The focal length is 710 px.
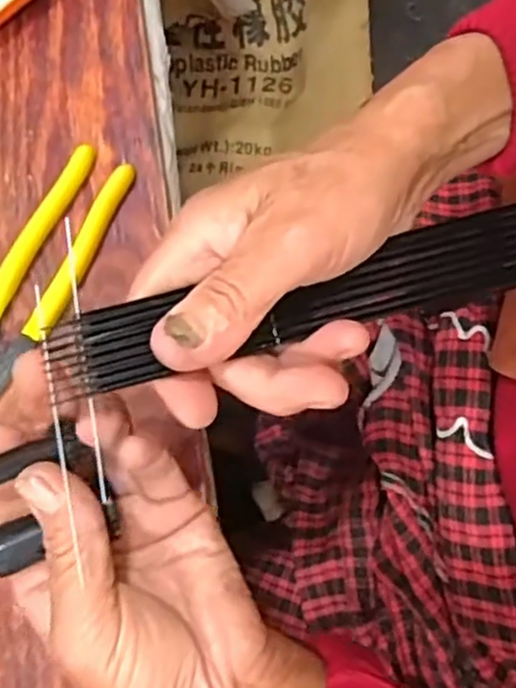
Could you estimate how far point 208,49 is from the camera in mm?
1159

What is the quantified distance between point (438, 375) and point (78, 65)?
0.952 ft

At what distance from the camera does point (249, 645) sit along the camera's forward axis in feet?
0.899

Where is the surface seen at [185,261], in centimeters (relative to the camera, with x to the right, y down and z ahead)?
(-2.5, -3.0, 24.9)

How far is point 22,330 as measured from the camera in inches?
15.29

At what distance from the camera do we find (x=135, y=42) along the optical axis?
40.3 centimetres

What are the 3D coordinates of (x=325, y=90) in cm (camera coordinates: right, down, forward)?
(11.1, -41.9, 111.6)

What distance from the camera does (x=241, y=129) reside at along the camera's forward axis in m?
1.132

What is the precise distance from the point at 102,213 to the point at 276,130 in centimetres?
84.0

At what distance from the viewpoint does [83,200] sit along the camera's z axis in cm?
40.2

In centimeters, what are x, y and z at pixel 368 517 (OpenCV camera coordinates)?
(8.6, 13.1, 55.9)

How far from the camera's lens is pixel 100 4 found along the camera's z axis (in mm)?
403

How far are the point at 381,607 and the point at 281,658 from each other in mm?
283

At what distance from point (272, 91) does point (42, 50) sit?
31.70 inches

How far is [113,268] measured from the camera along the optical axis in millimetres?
389

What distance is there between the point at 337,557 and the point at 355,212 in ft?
1.250

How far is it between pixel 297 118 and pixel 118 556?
0.980 metres

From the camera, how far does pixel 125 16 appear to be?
15.80 inches

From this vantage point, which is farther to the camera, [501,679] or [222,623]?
[501,679]
